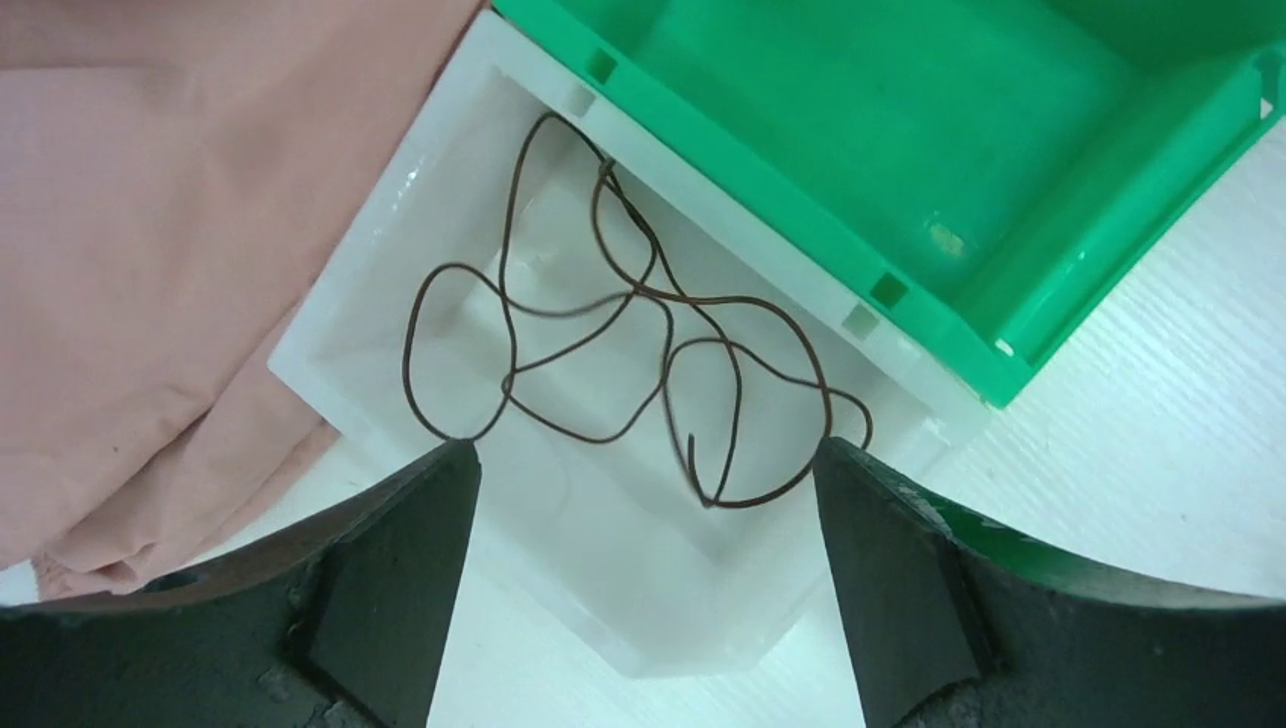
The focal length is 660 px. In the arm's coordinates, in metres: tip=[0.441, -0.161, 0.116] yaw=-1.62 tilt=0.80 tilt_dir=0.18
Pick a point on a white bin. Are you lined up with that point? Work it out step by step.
White bin: at (672, 580)
Spot straight below the gripper: (708, 386)
Error right in the image ≈ -0.007 m
Error up in the image ≈ -0.061 m
Image right, in the arm's axes = (cos(yaw), sin(yaw)) = (cos(-1.62), sin(-1.62)) = (-0.049, -0.999)
Image up, in the arm's axes = (-sin(yaw), cos(yaw)) = (0.999, -0.049)
Move = error right × image right + error up × image up = -0.007 × (-0.049, -0.999) + (-0.061) × (0.999, -0.049) = (-0.061, 0.010) m
New position = tip + move = (0.441, -0.161) + (-0.061, 0.010) = (0.380, -0.151) m
Length of the move = √((-0.061)² + 0.010²) = 0.062 m
Lined up (within 0.02 m)? 0.062 ≥ 0.02, so no
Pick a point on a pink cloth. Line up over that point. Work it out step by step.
Pink cloth: at (207, 117)
Spot straight below the gripper: (708, 386)
Error right in the image ≈ -0.181 m
Error up in the image ≈ 0.101 m
Image right, in the arm's axes = (cos(yaw), sin(yaw)) = (cos(-1.62), sin(-1.62)) = (-0.049, -0.999)
Image up, in the arm's axes = (-sin(yaw), cos(yaw)) = (0.999, -0.049)
Move = error right × image right + error up × image up = -0.181 × (-0.049, -0.999) + 0.101 × (0.999, -0.049) = (0.110, 0.176) m
New position = tip + move = (0.441, -0.161) + (0.110, 0.176) = (0.551, 0.015) m
Length of the move = √(0.110² + 0.176²) = 0.208 m
Lined up to begin with (within 0.02 m)? 0.208 ≥ 0.02, so no
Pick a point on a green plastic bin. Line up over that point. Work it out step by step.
Green plastic bin: at (971, 143)
Spot straight below the gripper: (708, 386)
Error right in the image ≈ 0.088 m
Error up in the image ≈ 0.084 m
Image right, in the arm's axes = (cos(yaw), sin(yaw)) = (cos(-1.62), sin(-1.62)) = (-0.049, -0.999)
Image up, in the arm's axes = (-sin(yaw), cos(yaw)) = (0.999, -0.049)
Move = error right × image right + error up × image up = 0.088 × (-0.049, -0.999) + 0.084 × (0.999, -0.049) = (0.080, -0.092) m
New position = tip + move = (0.441, -0.161) + (0.080, -0.092) = (0.521, -0.253) m
Length of the move = √(0.080² + (-0.092)²) = 0.122 m
Lined up to begin with (within 0.02 m)? 0.122 ≥ 0.02, so no
